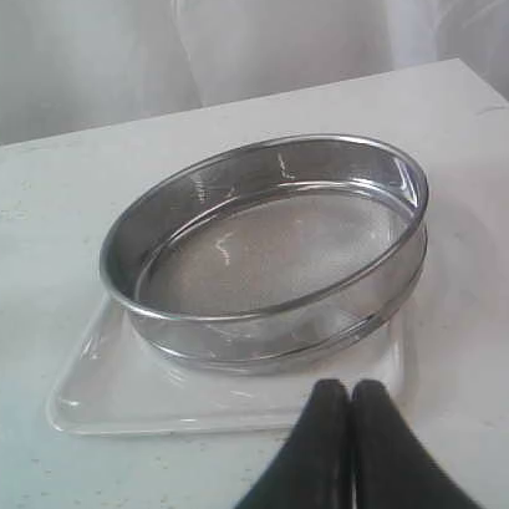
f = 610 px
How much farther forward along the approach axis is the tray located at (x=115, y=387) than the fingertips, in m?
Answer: 0.212 meters
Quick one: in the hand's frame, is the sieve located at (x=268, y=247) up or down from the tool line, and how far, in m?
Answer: 0.070 meters down
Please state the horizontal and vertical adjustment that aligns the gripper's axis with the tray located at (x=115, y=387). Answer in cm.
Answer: 12.9 centimeters left / 11.9 centimeters down
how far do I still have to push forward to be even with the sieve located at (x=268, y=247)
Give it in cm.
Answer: 32.3 centimeters
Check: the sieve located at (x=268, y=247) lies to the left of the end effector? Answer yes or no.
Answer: Yes
